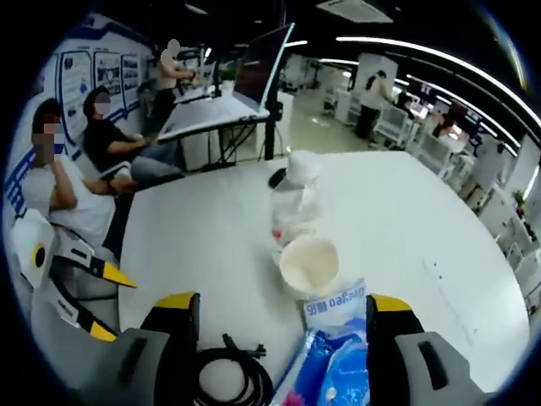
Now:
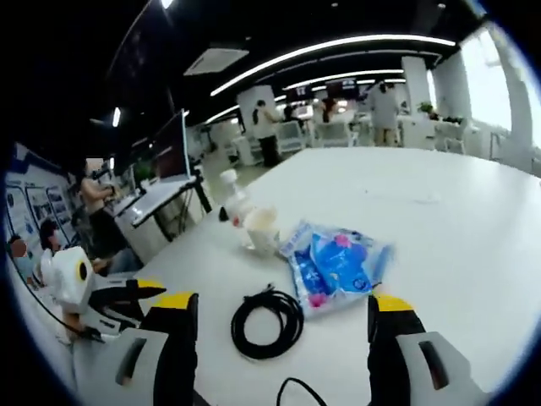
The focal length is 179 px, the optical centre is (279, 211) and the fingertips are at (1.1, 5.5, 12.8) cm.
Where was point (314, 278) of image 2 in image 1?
[311, 381]
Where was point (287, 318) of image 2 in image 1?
[253, 391]
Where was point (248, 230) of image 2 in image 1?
[284, 262]
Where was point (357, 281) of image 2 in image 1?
out of view
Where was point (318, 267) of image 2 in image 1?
[325, 375]
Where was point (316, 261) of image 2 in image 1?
[330, 368]
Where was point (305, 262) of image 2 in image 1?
[321, 351]
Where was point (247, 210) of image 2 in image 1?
[299, 231]
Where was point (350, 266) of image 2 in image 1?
[352, 405]
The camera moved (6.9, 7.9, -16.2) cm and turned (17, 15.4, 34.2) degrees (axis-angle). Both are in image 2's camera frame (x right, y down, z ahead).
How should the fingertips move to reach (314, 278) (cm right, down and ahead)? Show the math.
Same point in image 1: (311, 381)
Lens distortion: too large to triangulate
Depth ≈ 26.2 cm
Right of the camera ≈ 5.4 cm
Down from the camera ≈ 10.5 cm
From the fingertips = (right, down, depth) − fingertips = (5.4, 10.5, 26.2) − (1.1, 5.5, 12.8) = (4.3, 5.0, 13.4) cm
Is that point where the fingertips would close? no
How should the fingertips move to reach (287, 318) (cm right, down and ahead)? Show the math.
Same point in image 1: (253, 391)
Lens distortion: too large to triangulate
Depth ≈ 22.2 cm
Right of the camera ≈ 1.1 cm
Down from the camera ≈ 15.2 cm
From the fingertips = (right, down, depth) − fingertips = (1.1, 15.2, 22.2) − (1.1, 5.5, 12.8) = (0.0, 9.7, 9.4) cm
Is that point where the fingertips would close? no
